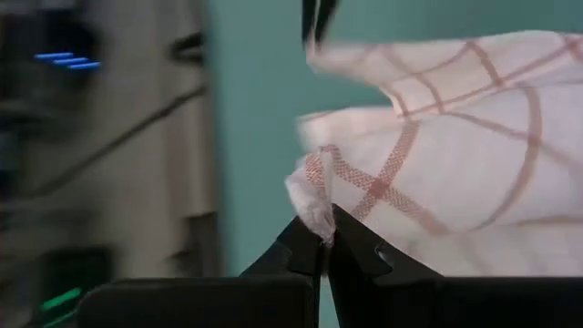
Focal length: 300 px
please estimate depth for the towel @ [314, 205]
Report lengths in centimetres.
around 9.7 cm

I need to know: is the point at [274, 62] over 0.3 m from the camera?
yep

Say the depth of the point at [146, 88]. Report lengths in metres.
around 2.515 m

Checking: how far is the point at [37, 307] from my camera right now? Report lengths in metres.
around 2.108 m

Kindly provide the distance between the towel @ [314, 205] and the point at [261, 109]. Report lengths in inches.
around 19.1 in

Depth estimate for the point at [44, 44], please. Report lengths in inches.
around 105.4 in

